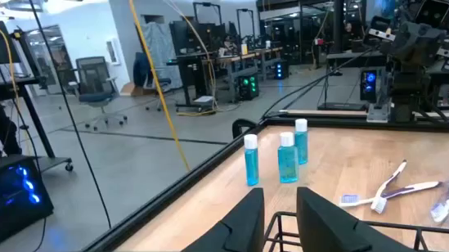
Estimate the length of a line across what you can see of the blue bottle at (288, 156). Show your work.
Actual span: about 9.2 cm
Edge pixels: (288, 132), (288, 182)
Apparent span = 182 - 132 = 50 px
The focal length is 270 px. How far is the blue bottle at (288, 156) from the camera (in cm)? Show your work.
Distance = focal length * actual span / apparent span = 270 * 9.2 / 50 = 49.7 cm
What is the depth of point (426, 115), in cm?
64.1
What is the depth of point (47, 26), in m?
5.036
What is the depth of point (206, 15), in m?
5.258
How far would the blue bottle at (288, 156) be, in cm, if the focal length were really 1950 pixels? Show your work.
Distance = focal length * actual span / apparent span = 1950 * 9.2 / 50 = 358.8 cm
